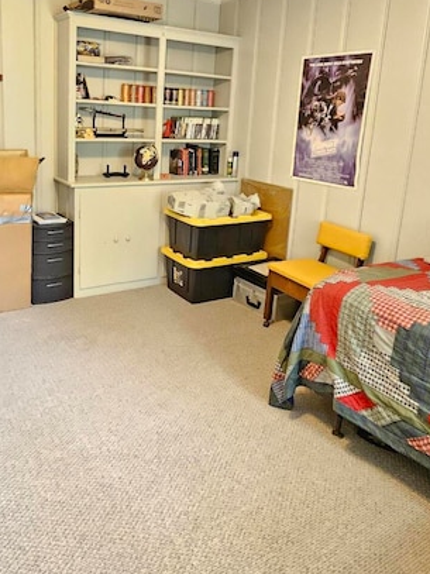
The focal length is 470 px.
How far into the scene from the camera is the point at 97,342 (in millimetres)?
3058

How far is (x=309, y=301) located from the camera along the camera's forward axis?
7.93ft

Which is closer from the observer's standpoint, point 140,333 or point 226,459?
point 226,459

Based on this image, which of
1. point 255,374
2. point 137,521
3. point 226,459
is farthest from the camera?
point 255,374

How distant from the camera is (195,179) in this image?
404 centimetres

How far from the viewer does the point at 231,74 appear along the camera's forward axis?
13.2 ft

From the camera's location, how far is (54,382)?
2.59m

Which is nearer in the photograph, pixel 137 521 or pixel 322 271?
pixel 137 521

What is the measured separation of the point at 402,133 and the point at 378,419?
69.7 inches

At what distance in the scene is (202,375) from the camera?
2.83 m

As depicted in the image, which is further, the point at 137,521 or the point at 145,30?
the point at 145,30

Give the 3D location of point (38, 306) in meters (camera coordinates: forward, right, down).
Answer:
(3.46, -1.32, 0.12)

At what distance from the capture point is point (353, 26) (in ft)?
10.1

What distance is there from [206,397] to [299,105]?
2.28 metres

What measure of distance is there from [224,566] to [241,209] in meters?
2.57

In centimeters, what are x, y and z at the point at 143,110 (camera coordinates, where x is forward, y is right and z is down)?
(389, -64, -157)

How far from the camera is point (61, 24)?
3.17 m

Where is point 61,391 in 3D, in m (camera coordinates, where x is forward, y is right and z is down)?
(2.53, -0.82, 0.52)

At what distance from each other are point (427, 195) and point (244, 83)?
1.86m

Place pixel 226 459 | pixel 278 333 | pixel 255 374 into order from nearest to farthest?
pixel 226 459, pixel 255 374, pixel 278 333

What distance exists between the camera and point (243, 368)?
2.95 metres

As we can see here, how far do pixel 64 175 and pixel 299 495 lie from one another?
104 inches

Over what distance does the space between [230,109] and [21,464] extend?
326 centimetres
